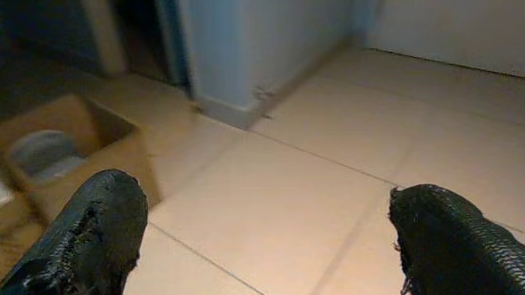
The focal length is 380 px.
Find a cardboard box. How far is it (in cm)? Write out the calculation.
Pixel: (113, 147)
Endpoints: (13, 177), (144, 141)
Size in the image = sqrt((144 - 13)^2 + (177 - 141)^2) = 136 px
True size: about 31.7 cm
Distance from the camera = focal length * true size / size in the image = 380 * 31.7 / 136 = 88.6 cm
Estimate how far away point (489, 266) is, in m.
0.07
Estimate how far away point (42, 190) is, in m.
0.85
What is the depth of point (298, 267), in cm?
90.7
